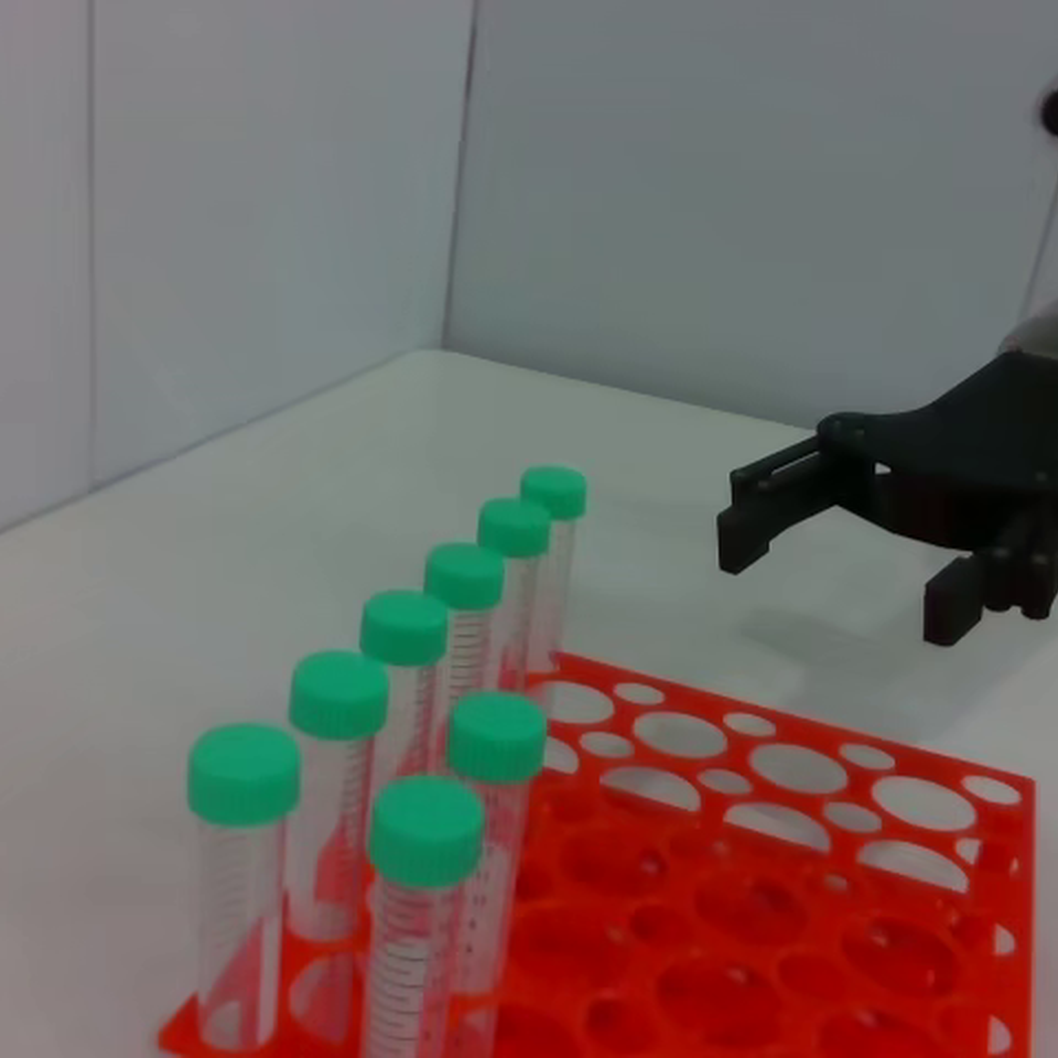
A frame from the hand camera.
If a sideways scanning beam hits the test tube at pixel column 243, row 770 after the cap at pixel column 428, row 816, is it travelling toward the left or right?
Left.
To increase the gap between the cap at pixel column 428, row 816 and the test tube by moving only the cap at pixel column 428, row 816, do I sweep it right or left in the image?
Right.
